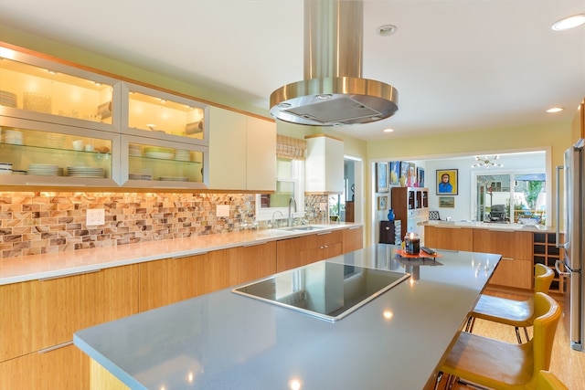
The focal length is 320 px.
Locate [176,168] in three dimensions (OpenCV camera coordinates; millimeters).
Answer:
(-1032, -237, 2850)

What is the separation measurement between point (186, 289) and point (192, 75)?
6.27 ft

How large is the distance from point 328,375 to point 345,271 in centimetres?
114

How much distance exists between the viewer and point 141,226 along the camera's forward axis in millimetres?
2807

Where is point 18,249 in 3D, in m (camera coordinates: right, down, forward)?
(-1.84, 0.37, 2.15)

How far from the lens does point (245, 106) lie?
387 centimetres

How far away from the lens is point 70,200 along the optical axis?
2.39 metres

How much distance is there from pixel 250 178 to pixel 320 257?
1347 millimetres

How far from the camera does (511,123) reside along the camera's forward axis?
184 inches

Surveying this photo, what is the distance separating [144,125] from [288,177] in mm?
2278

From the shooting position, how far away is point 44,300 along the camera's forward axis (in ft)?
5.78

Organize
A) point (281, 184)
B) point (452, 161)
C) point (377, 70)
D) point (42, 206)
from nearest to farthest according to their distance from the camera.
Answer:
point (42, 206), point (377, 70), point (281, 184), point (452, 161)

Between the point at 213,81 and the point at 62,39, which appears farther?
the point at 213,81

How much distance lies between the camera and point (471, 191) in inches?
349

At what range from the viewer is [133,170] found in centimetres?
251

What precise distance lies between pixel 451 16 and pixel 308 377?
2166 millimetres

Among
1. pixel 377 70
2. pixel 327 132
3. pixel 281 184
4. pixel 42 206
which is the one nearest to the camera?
pixel 42 206

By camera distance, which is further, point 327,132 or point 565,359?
point 327,132

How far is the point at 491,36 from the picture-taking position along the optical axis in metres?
2.19

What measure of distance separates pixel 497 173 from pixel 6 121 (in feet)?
32.2

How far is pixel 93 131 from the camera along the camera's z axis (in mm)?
2232

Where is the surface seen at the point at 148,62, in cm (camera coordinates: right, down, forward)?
(-120, -111, 267)

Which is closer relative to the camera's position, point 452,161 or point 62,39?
point 62,39
